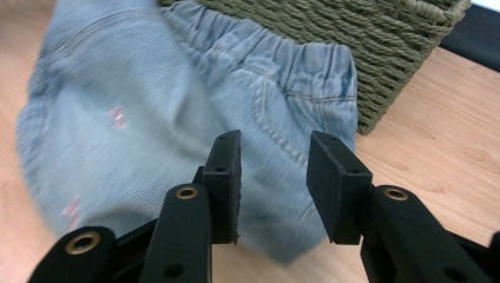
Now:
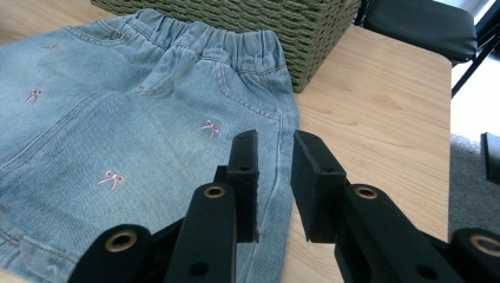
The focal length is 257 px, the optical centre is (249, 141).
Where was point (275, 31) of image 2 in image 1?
[352, 52]
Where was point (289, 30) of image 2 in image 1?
[373, 55]
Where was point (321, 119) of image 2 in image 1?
[394, 178]
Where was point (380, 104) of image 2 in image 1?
[475, 163]
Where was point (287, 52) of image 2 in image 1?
[362, 83]
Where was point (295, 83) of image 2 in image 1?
[363, 123]
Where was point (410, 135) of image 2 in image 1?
out of view
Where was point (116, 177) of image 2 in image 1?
hidden
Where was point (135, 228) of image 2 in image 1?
on the gripper
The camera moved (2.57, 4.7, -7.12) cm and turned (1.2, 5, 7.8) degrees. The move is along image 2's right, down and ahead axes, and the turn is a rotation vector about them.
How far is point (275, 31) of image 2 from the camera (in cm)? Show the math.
Same point in image 1: (352, 52)
Lens distortion: small
With the camera's turn undone = (352, 52) rotated by (-1.2, -5, -7.8) degrees = (314, 49)
Disparity in x = 314 - 275 = 39 px
Pixels from centre = 314 - 249 = 65 px
Depth = (focal length × move right - pixels from centre × move ahead) / disparity = (257 × 2.57 - 65 × (-7.12)) / 39 = (660.49 - (-462.8)) / 39 = 1123.29 / 39 = 28.8 cm
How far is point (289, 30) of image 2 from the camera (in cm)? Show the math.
Same point in image 1: (373, 55)
Lens distortion: small
With the camera's turn undone = (373, 55) rotated by (-1.2, -5, -7.8) degrees = (334, 50)
Disparity in x = 334 - 289 = 45 px
Pixels from centre = 334 - 249 = 85 px
Depth = (focal length × move right - pixels from centre × move ahead) / disparity = (257 × 2.57 - 85 × (-7.12)) / 45 = (660.49 - (-605.2)) / 45 = 1265.69 / 45 = 28.1 cm
